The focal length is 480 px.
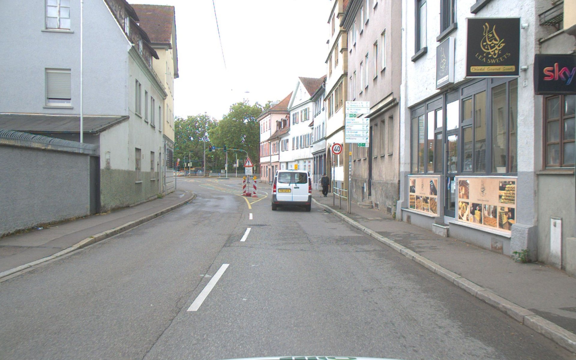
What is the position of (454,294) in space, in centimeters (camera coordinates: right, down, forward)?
(225, 156, 676)

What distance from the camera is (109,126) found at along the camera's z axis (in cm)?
1936

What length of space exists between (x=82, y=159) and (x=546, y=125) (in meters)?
14.1

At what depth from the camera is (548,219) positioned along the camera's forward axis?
8.09 meters

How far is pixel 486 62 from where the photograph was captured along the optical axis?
8549 millimetres

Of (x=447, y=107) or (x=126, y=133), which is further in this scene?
(x=126, y=133)

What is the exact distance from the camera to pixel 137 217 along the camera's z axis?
18.0m

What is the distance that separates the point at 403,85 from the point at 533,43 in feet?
27.1

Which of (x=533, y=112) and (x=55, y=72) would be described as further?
(x=55, y=72)

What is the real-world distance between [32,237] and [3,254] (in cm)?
209

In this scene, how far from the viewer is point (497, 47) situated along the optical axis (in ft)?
28.0

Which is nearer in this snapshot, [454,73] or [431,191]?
[454,73]

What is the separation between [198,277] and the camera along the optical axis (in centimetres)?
756

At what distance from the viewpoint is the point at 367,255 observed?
33.4 ft

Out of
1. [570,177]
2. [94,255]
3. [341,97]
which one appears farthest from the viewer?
[341,97]

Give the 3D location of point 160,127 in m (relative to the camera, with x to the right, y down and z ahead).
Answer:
(-9.43, -3.41, 34.54)

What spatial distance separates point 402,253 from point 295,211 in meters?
13.0

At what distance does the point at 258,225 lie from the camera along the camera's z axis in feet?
52.7

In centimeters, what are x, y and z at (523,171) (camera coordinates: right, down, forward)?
(417, -10, 875)

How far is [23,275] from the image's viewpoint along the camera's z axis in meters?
8.12

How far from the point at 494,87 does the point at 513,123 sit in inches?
40.6

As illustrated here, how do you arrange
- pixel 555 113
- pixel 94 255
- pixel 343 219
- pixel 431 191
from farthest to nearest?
pixel 343 219 > pixel 431 191 > pixel 94 255 > pixel 555 113

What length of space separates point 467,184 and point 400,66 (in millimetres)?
7365
